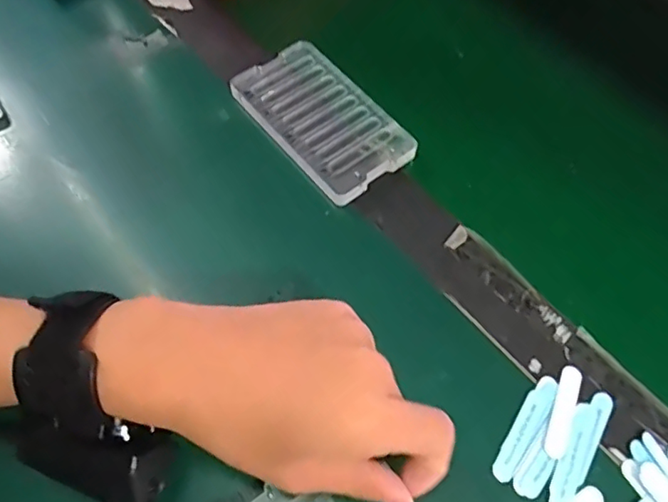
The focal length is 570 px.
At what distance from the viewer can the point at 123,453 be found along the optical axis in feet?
0.827

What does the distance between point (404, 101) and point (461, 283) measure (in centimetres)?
29.8

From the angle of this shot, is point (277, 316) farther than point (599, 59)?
No

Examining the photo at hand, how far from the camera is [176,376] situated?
23.0 centimetres

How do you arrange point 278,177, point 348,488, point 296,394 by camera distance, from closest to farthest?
point 296,394, point 348,488, point 278,177

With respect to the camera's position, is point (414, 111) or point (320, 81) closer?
point (320, 81)

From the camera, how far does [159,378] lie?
229mm

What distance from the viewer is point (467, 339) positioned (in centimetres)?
32.3

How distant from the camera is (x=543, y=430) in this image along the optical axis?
29.6 centimetres

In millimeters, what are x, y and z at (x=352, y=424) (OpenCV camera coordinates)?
(7, 68, 223)

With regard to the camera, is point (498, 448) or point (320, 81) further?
point (320, 81)

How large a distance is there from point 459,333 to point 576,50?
0.427 meters

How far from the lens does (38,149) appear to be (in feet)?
1.291

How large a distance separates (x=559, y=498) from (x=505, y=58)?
455mm

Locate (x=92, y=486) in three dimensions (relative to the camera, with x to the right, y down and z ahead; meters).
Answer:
(-0.109, 0.106, 0.255)

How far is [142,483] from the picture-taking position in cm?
25.1

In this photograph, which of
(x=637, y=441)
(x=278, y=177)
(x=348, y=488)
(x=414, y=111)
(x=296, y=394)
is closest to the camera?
(x=296, y=394)

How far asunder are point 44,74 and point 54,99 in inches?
0.99

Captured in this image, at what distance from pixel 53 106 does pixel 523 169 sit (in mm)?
497

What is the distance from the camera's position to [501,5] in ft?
1.849

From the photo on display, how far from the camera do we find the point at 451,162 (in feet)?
2.151

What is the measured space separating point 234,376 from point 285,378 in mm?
21

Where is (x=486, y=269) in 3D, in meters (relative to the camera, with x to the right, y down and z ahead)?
(0.092, 0.011, 0.341)
